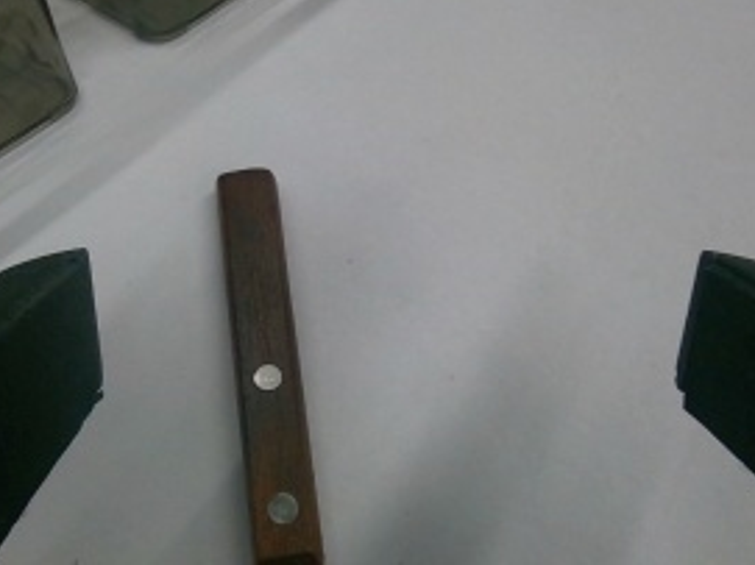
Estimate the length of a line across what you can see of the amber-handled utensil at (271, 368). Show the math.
Real size ≈ 1.3 cm
Edges: (238, 372), (299, 365)
Apparent size = √((299 − 238)² + (372 − 365)²) = 61 px
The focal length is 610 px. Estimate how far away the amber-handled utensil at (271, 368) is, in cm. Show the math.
Distance from the camera = focal length × real size / apparent size = 610 × 1.3 / 61 = 13.0 cm
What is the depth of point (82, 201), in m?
0.170
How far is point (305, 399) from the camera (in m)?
0.140
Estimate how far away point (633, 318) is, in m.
0.156
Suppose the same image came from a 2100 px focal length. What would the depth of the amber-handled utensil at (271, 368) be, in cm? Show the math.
Distance from the camera = focal length × real size / apparent size = 2100 × 1.3 / 61 = 44.8 cm
